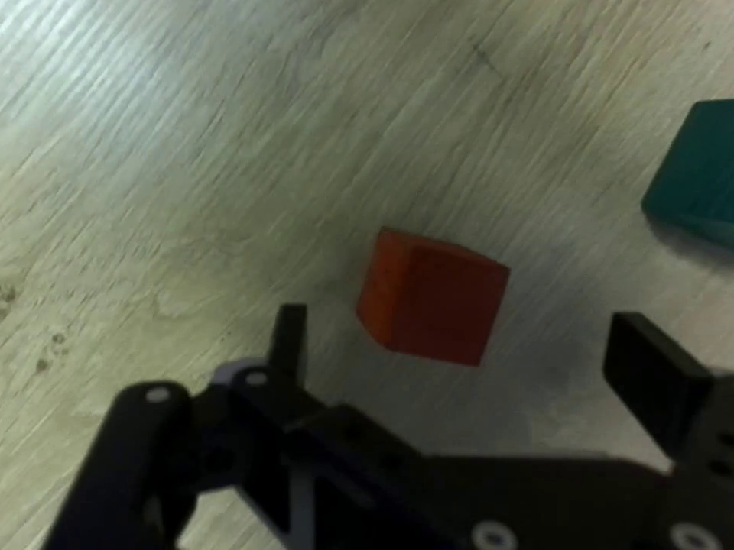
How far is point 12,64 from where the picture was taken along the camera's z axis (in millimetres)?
174

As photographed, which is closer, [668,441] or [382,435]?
[382,435]

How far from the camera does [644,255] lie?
0.256 meters

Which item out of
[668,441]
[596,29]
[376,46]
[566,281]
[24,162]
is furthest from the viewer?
[566,281]

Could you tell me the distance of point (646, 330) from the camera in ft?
0.473

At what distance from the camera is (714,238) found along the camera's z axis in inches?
9.68

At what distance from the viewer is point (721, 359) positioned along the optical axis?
0.928 feet

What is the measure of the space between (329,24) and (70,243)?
11.9cm

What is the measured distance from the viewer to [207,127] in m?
0.194

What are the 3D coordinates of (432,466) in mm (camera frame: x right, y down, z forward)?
(10, 29, 85)

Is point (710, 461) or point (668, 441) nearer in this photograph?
point (710, 461)

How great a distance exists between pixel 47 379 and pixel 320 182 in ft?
0.404

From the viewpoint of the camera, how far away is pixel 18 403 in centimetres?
19.8

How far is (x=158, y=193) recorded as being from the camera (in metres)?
0.195

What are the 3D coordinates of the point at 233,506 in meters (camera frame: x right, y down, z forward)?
(-0.055, 0.096, 0.231)

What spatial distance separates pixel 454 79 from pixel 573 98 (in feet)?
0.169

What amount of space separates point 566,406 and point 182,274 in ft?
0.596

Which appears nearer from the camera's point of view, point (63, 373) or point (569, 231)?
point (63, 373)

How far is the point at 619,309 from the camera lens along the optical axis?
25.9 centimetres

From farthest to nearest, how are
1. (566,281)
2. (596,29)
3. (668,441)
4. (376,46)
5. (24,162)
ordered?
(566,281) → (596,29) → (376,46) → (24,162) → (668,441)

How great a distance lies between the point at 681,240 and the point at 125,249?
0.236 m

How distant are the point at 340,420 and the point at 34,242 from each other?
0.148 meters

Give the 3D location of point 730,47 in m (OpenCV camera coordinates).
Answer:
(0.152, -0.095, 0.242)
